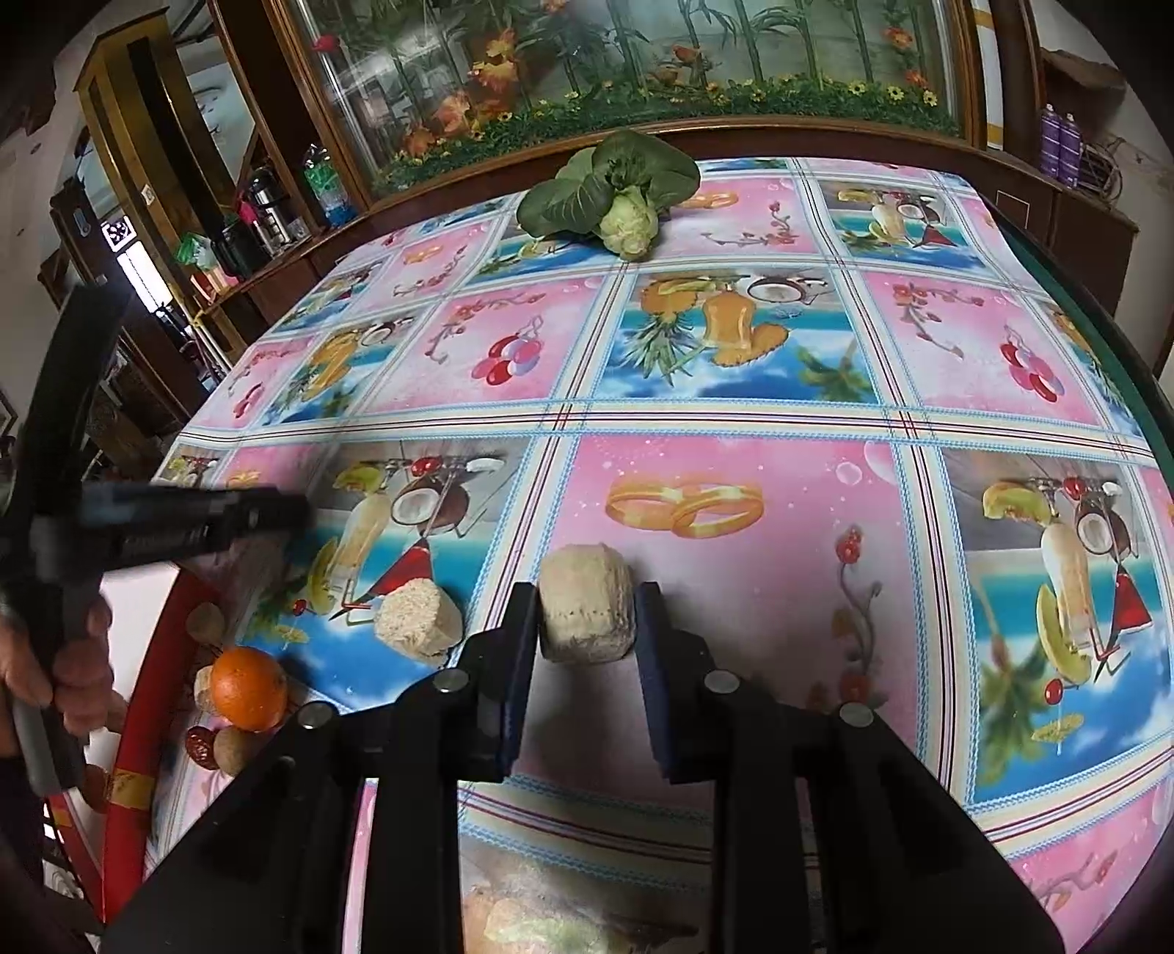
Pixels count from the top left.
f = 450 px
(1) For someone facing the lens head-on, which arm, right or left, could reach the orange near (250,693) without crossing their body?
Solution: right
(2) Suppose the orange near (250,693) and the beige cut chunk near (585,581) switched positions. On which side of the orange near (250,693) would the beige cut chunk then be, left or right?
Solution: left
